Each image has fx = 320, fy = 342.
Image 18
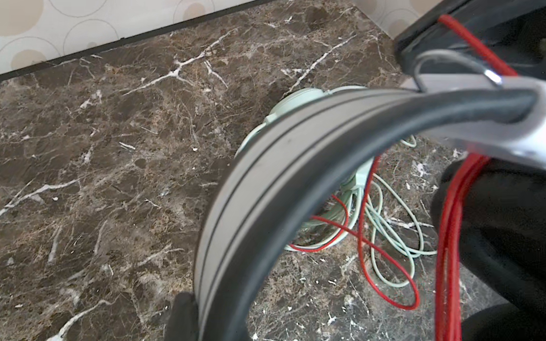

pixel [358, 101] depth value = 0.083 m
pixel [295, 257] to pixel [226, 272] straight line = 0.417 m
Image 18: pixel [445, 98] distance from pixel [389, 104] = 0.011 m
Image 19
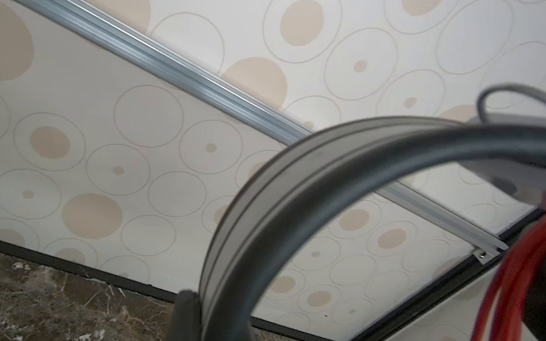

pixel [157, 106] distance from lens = 0.445 m
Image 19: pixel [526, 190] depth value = 0.097 m
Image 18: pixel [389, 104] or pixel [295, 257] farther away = Pixel [295, 257]
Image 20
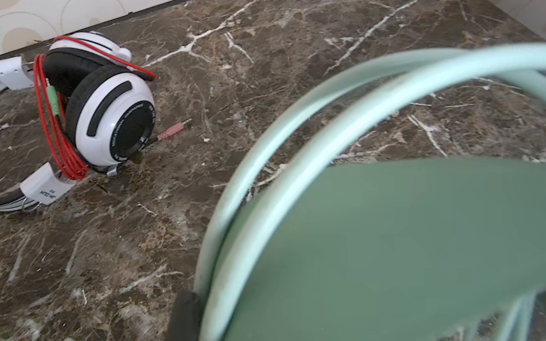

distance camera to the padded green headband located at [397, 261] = 0.068 m
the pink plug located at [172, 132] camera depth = 0.372 m
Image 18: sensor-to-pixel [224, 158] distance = 0.502 m
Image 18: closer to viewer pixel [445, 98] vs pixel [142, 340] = Pixel [445, 98]
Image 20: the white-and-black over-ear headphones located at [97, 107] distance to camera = 0.269 m
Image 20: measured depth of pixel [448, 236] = 0.071 m
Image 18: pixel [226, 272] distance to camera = 0.068 m
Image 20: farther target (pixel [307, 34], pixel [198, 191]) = Pixel [307, 34]
